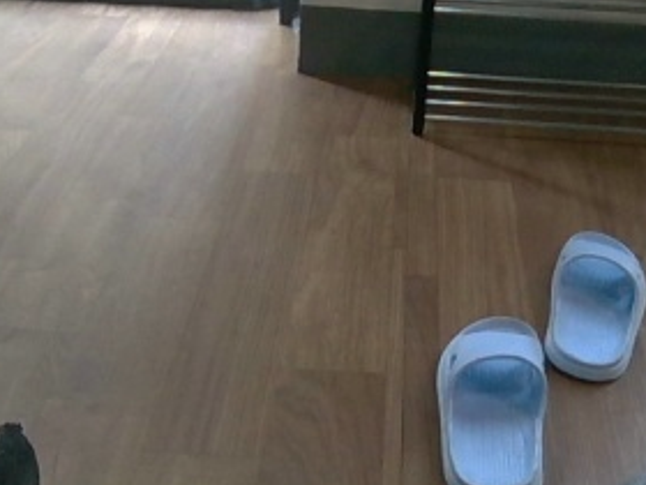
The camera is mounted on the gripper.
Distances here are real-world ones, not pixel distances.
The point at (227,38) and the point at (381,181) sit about 23.8 inches from each other.
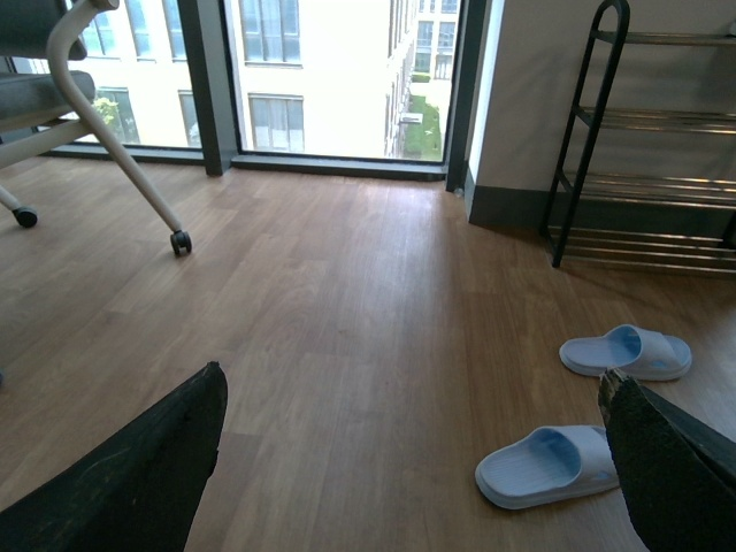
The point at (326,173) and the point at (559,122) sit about 32.2 inches from each other.
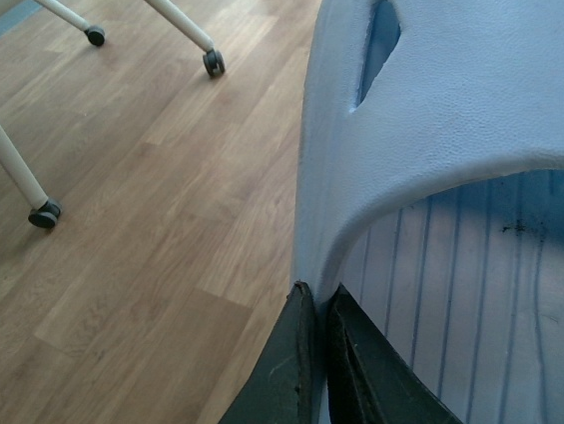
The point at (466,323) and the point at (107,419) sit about 22.1 inches from each other.
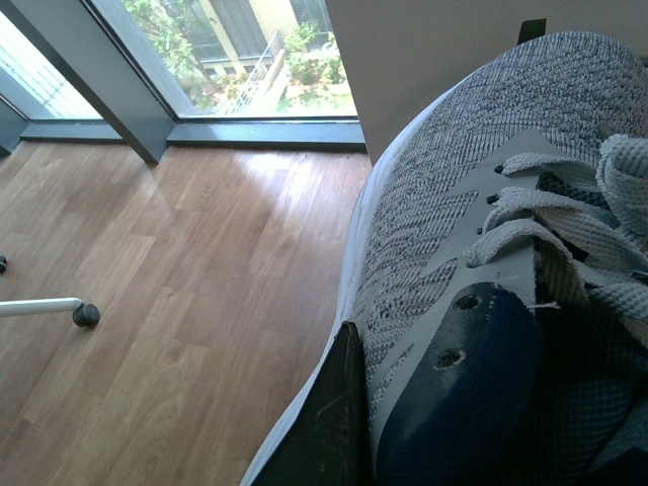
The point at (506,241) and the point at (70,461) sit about 41.9 inches from each other.
